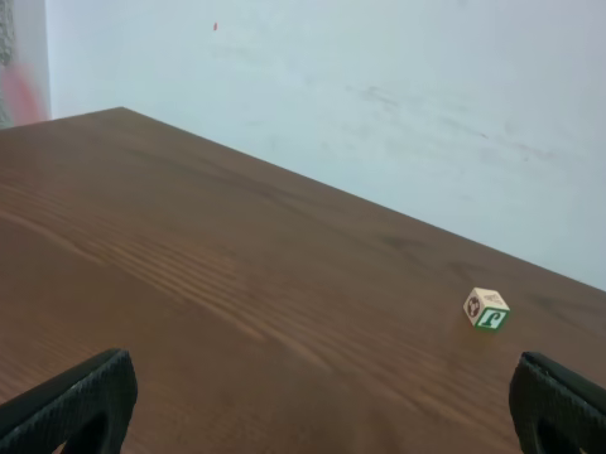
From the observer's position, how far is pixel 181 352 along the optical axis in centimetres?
31.0

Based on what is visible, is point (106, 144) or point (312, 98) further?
point (312, 98)

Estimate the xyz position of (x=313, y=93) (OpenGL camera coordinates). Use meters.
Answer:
(0.017, 0.208, -0.640)

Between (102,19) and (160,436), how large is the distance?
2.429 ft

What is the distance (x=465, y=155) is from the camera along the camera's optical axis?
1.933ft

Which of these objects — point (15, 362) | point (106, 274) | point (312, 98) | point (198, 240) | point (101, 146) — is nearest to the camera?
point (15, 362)

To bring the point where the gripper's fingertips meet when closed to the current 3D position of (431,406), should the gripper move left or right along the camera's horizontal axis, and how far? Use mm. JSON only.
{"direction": "right", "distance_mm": 98}

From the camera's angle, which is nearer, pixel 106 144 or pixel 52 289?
pixel 52 289

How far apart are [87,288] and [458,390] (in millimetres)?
321

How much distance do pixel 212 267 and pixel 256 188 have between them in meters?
0.198

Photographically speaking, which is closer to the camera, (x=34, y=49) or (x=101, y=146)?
(x=101, y=146)

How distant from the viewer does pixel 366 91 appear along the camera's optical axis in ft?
2.001

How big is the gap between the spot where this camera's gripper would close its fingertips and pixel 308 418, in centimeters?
21.5

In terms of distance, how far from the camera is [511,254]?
60.9cm

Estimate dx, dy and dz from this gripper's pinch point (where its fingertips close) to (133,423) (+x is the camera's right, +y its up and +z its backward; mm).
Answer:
(-108, -88, -161)

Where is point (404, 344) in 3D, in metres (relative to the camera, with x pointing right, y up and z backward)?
(0.093, -0.108, -0.371)

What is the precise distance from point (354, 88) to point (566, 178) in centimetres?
32.7

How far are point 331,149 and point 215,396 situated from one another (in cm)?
45.9

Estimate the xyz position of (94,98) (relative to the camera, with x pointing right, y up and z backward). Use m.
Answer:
(-0.400, 0.246, -0.799)

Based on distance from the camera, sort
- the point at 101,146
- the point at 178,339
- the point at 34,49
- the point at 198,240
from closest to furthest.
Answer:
the point at 178,339 → the point at 198,240 → the point at 101,146 → the point at 34,49

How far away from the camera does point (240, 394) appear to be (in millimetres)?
290

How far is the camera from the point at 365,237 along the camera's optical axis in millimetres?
528

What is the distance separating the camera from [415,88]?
584 millimetres

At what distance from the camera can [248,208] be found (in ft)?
1.711

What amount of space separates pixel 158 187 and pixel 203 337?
254 mm

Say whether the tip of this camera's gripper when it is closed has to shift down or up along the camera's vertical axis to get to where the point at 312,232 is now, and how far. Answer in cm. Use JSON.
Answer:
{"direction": "up", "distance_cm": 2.7}

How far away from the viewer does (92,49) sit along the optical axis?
76.3 centimetres
